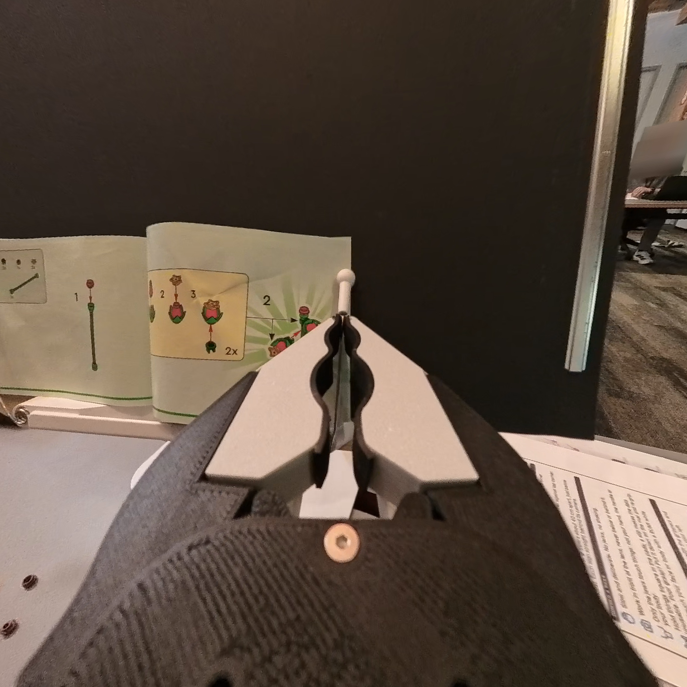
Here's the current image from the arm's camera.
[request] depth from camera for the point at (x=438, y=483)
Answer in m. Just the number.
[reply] 0.063
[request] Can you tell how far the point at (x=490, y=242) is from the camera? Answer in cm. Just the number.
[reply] 14.6
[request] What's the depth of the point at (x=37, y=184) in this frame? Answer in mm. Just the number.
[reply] 174
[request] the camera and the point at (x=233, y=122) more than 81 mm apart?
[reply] Yes.
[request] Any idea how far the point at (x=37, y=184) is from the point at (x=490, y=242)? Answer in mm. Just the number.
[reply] 264
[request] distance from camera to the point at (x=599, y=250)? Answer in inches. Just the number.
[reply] 5.5
